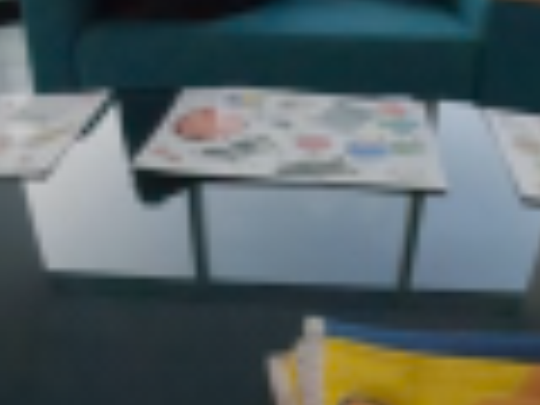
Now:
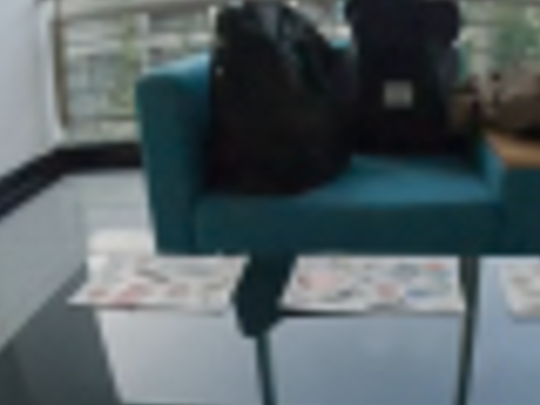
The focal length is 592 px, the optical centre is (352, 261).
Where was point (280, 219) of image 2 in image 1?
[187, 48]
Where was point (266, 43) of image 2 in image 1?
out of view
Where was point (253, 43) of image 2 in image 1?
out of view
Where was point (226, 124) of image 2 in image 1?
out of view
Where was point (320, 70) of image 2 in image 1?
out of view
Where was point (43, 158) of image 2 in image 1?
out of view
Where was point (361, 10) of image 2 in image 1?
out of view
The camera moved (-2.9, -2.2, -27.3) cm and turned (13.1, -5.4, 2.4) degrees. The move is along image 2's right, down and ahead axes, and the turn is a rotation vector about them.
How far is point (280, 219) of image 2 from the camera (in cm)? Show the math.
Same point in image 1: (187, 48)
Lens distortion: too large to triangulate
Estimated depth ≈ 111.8 cm
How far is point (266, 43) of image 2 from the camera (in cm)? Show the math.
Same point in image 1: out of view, so can't triangulate
Estimated depth ≈ 102.9 cm
